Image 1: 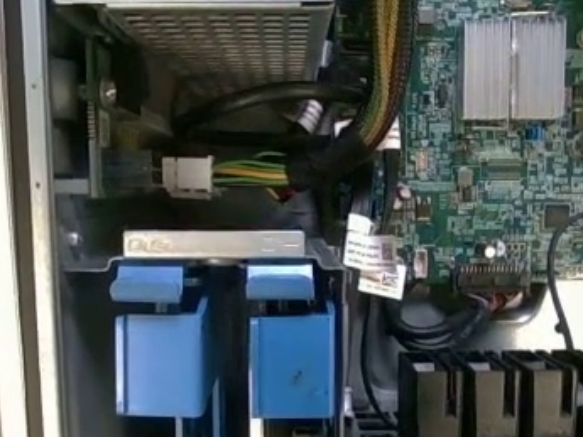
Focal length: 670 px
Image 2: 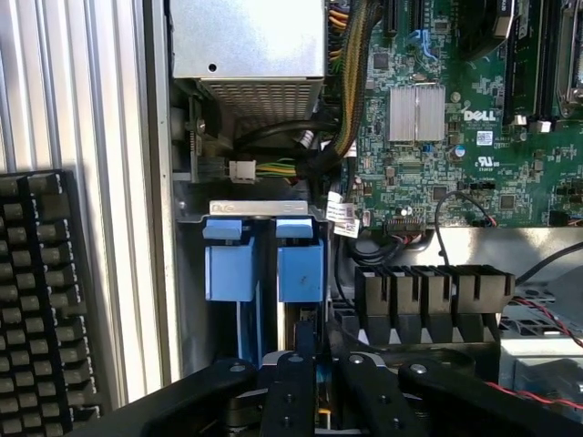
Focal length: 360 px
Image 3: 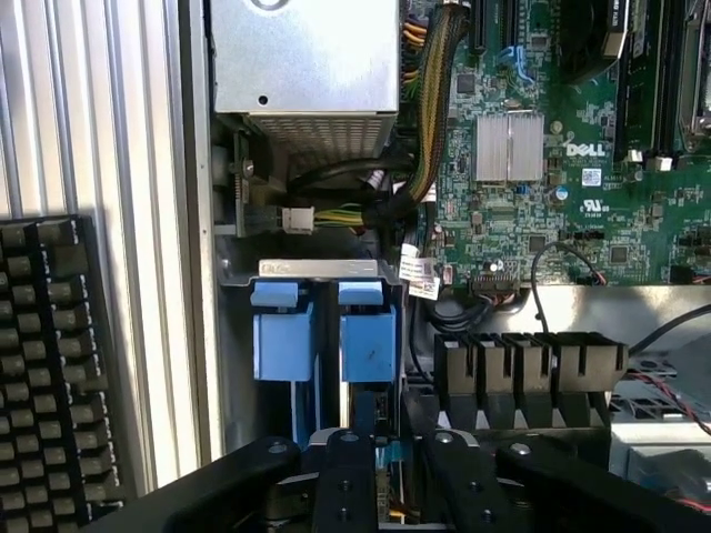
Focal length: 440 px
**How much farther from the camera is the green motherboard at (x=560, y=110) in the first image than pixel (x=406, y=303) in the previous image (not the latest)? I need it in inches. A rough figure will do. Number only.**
2

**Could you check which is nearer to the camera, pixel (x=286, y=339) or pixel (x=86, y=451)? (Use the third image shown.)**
pixel (x=286, y=339)

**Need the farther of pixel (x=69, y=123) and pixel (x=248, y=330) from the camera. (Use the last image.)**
pixel (x=69, y=123)

